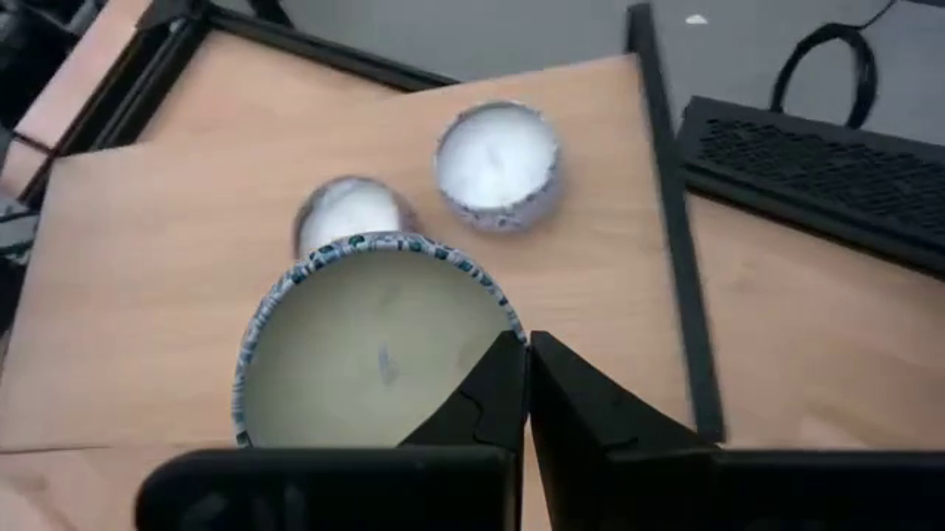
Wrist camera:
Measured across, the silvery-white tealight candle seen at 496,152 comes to 57 mm.
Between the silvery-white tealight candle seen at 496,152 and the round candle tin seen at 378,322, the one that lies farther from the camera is the silvery-white tealight candle.
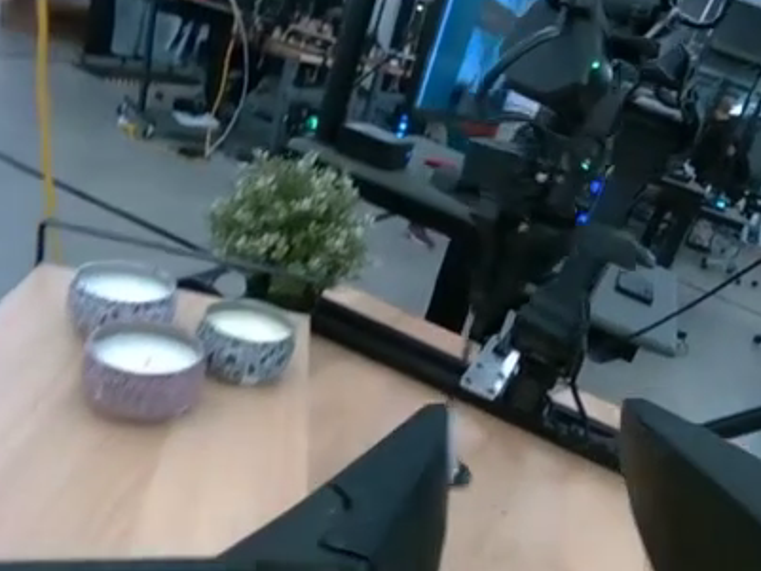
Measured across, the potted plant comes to 143 mm.
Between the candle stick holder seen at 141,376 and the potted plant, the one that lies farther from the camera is the potted plant.
